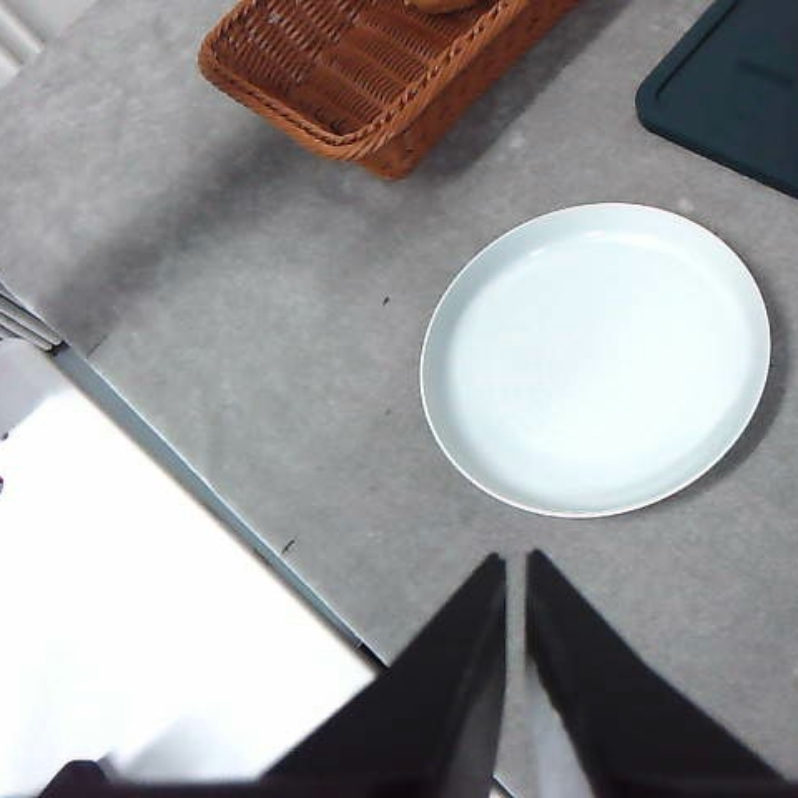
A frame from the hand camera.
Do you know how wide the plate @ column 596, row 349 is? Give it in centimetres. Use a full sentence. Side to side, the width of the plate @ column 596, row 349 is about 18.5 centimetres.
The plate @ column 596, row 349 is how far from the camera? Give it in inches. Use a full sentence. The estimated depth of the plate @ column 596, row 349 from the camera is 16.1 inches.
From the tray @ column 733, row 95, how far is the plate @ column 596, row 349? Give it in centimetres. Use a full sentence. The 3D distance between the tray @ column 733, row 95 and the plate @ column 596, row 349 comes to 18.6 centimetres.
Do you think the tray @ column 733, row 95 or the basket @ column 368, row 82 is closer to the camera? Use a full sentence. The tray @ column 733, row 95 and the basket @ column 368, row 82 differ in depth, and the closer of them is the tray.
